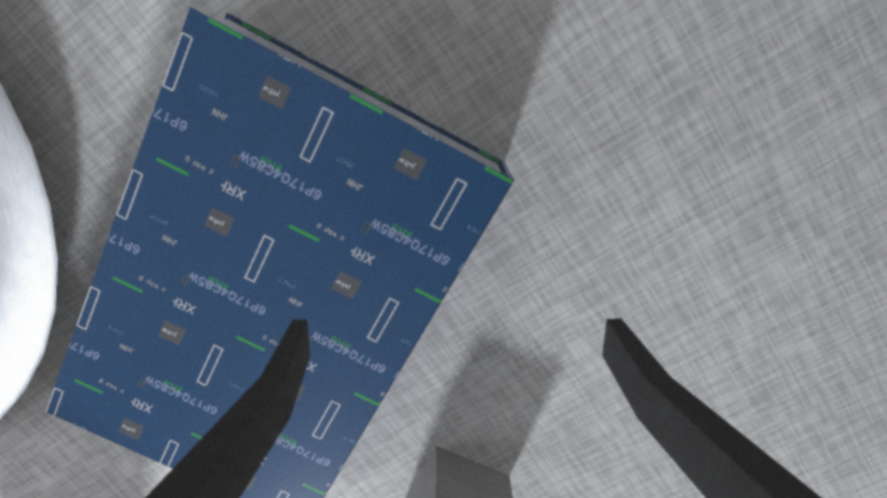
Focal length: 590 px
1. left/right distance from the fingertips to the book at <265, 246>
A: left 7 cm B: right 7 cm
A
2. Tell me the horizontal and vertical moves to align the end effector with point <422, 368>.
A: left 1 cm and down 7 cm B: left 1 cm and up 7 cm
A
3. Relative to where the hand is now, is point <353, 462> left or right?
A: left B: right
A
